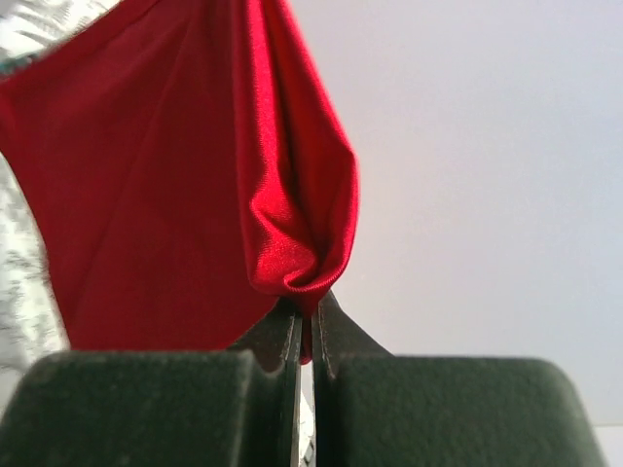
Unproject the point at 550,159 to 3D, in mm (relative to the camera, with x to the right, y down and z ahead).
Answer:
(253, -83, 401)

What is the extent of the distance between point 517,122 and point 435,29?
0.426 ft

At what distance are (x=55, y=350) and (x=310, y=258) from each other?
27.7cm

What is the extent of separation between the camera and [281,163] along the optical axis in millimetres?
132

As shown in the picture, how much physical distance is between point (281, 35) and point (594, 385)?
54.5 cm

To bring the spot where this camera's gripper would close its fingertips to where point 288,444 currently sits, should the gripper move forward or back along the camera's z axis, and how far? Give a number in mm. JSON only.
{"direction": "back", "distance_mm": 82}

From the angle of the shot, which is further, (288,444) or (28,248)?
(28,248)

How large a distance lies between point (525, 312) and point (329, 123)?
0.439 meters

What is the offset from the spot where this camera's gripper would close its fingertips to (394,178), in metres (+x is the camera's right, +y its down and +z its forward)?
(0.101, -0.090, 0.311)

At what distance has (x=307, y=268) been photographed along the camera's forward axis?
0.118 meters

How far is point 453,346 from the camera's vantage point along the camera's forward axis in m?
0.505

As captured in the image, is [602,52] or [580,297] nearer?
[602,52]

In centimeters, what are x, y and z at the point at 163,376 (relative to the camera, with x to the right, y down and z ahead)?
(-1.3, 1.2, 3.3)

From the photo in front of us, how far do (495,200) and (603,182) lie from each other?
4.05 inches

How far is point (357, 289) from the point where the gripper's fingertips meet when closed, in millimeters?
382

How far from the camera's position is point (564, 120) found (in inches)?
15.22

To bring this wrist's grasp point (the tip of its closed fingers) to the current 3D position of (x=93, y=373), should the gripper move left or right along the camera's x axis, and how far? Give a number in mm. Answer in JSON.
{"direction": "left", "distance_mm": 18}

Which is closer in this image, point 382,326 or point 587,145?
point 587,145

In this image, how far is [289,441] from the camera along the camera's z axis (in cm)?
6.7

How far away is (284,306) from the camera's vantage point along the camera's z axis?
10.9 cm

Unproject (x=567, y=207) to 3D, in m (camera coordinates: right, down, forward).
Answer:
(0.277, -0.033, 0.411)

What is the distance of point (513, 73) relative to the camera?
1.271 feet

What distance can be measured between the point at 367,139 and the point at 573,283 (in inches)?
11.39

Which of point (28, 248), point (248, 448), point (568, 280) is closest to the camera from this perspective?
point (248, 448)

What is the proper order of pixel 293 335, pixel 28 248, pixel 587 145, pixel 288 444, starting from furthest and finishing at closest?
pixel 587 145
pixel 28 248
pixel 293 335
pixel 288 444

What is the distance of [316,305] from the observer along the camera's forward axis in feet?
0.361

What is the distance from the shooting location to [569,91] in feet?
1.237
